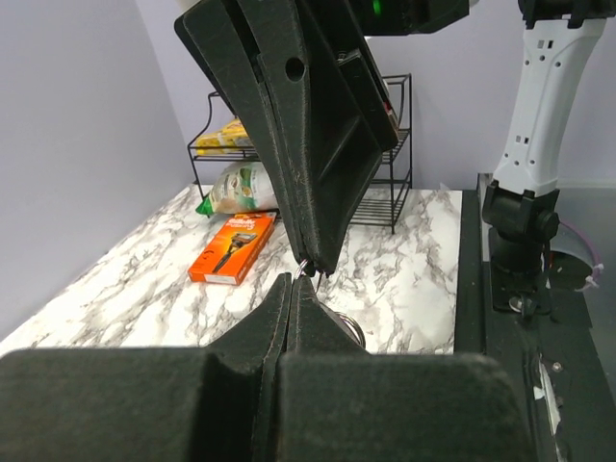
Quick sanity check: the spot at <30, 76> more than 50 cm out from the camera? Answer yes or no.

Yes

Quick sanity check: the spot at <320, 253> more than 30 cm out from the camera? Answer yes or no.

No

Quick sanity check: the spot at <353, 35> more than 7 cm out from the camera? Answer yes or no.

Yes

Quick sanity check: the spot at <355, 275> more than 30 cm out from the camera? Answer yes or no.

Yes

Quick sanity check: the spot at <148, 148> more than 120 cm out from the camera? Answer yes or no.

No

Quick sanity check: the spot at <107, 42> more than 180 cm out from the camera? Answer yes or no.

No

Camera distance of the spot at <14, 269>? Round it.

Approximately 65 cm.

What is the Euclidean distance between the spot at <355, 275> and the spot at <30, 76>? Round it.

It comes to 66 cm.

